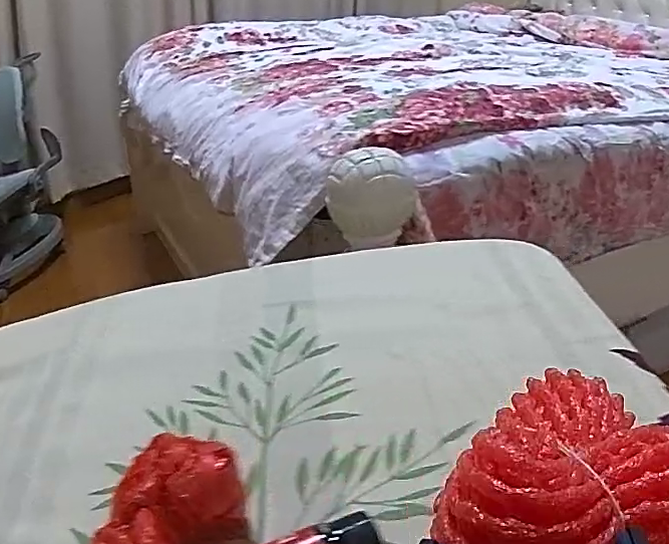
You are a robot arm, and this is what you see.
Operator: Along the viewing direction, how far away is the bed near <502, 118>, in millimeters?
Robot: approximately 786 mm
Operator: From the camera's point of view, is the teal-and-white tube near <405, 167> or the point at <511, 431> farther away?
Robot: This image doesn't seem to have a teal-and-white tube in it.
